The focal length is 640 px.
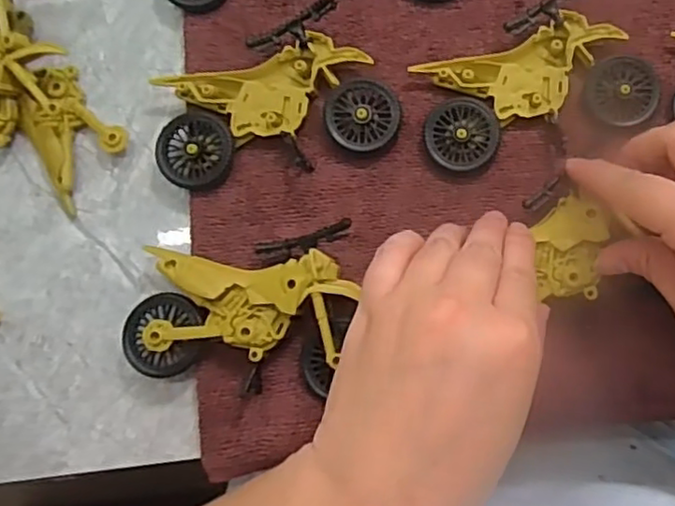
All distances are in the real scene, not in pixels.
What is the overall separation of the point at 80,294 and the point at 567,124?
0.26 metres

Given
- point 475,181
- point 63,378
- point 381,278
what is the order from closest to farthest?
point 381,278 < point 475,181 < point 63,378

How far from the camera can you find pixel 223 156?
0.33 meters

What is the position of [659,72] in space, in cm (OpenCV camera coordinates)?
(16.3, -9.2, 29.4)

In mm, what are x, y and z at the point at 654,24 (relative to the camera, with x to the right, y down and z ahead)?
(164, -119, 299)

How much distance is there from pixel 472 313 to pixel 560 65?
157mm

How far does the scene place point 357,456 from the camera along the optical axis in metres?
0.22

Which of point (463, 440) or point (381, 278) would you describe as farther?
point (381, 278)

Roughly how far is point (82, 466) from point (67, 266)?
0.315 ft

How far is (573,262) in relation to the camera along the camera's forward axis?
0.28 metres

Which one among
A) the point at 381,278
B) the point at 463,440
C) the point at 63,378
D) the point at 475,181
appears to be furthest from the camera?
the point at 63,378

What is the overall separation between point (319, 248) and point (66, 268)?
0.13 meters

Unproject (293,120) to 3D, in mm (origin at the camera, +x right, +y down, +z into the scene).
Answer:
(-20, -67, 326)

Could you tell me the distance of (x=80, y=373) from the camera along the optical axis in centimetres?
34.8

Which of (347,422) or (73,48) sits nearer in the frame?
(347,422)

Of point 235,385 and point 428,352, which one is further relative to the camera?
point 235,385

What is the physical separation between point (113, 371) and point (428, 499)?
0.19 metres

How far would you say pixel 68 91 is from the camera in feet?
1.17

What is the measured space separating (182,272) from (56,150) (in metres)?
0.10

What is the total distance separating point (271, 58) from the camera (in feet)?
1.07

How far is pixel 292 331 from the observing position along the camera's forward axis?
0.32m

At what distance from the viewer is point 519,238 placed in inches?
10.79

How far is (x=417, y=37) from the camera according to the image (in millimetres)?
324
